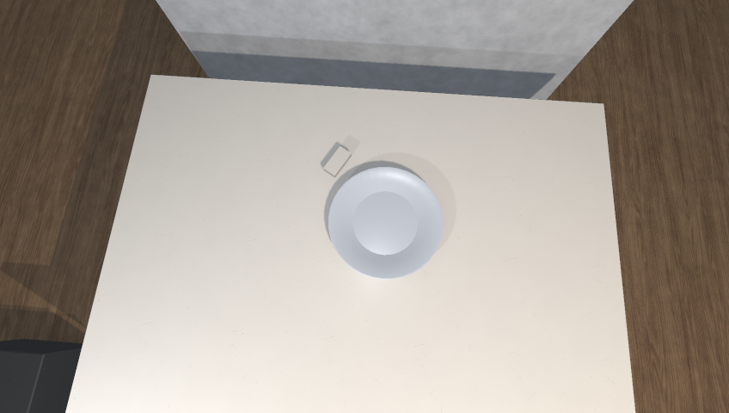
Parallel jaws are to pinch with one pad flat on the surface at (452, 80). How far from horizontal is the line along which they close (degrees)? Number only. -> 0
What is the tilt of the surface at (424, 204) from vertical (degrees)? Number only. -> 71
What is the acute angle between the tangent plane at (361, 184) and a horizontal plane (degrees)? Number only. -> 19
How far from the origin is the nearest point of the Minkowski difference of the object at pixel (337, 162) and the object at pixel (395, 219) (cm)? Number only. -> 2.9
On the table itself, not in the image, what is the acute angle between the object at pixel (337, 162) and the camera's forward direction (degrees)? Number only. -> 35
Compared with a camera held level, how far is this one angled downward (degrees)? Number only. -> 75
